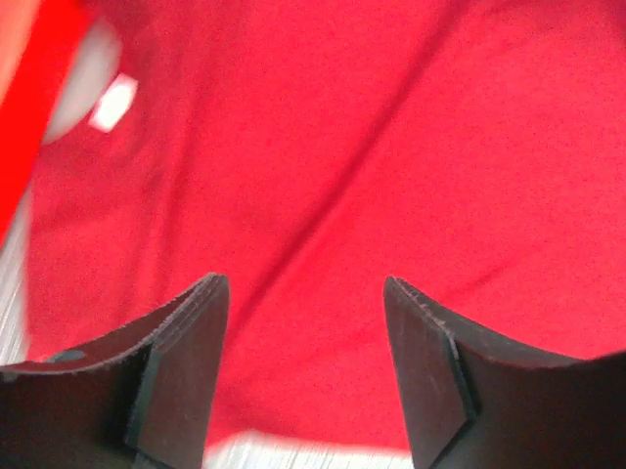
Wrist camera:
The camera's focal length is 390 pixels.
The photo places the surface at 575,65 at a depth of 31.5 cm.
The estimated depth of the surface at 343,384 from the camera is 33.3 cm.
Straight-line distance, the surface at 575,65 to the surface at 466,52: 9.1 cm.
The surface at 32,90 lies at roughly 29.3 cm from the camera.
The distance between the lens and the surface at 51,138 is 32.1 cm.
